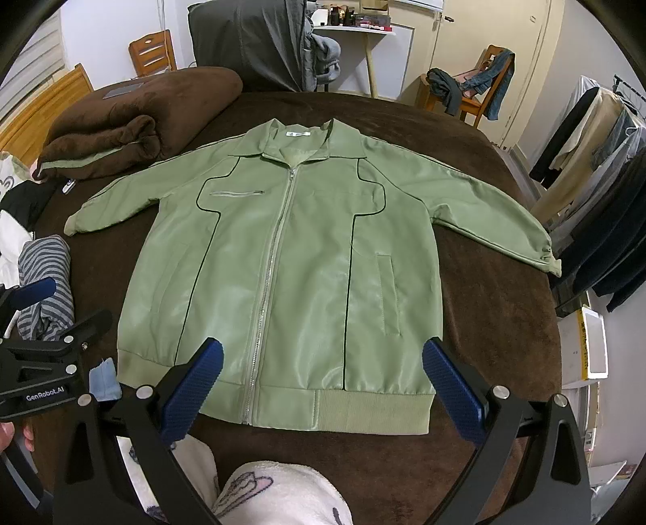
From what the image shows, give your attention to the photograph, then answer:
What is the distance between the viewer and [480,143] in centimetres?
58.9

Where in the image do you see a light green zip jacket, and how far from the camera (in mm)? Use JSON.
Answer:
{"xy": [291, 266], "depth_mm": 358}

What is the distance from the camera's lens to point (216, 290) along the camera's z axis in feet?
1.08

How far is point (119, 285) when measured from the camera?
13.78 inches

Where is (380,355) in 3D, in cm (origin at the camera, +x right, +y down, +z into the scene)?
(7.3, 11.0, 29.2)

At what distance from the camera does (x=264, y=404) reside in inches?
10.28

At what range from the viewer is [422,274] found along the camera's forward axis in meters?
0.35

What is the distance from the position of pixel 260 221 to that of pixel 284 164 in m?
0.16

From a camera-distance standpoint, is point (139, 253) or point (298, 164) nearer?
point (139, 253)

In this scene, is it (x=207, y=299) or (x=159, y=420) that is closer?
(x=159, y=420)

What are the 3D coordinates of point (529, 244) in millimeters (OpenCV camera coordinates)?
(437, -48, 388)

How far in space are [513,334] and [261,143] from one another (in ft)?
2.06

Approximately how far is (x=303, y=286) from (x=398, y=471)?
0.926 feet

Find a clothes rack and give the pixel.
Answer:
[596, 170]

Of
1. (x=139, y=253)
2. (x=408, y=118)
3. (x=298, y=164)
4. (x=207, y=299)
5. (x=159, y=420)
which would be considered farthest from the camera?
(x=408, y=118)

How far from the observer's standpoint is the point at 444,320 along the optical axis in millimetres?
327

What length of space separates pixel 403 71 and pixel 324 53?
109.0 centimetres

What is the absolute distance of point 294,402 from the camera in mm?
263

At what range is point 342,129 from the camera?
52.0 cm
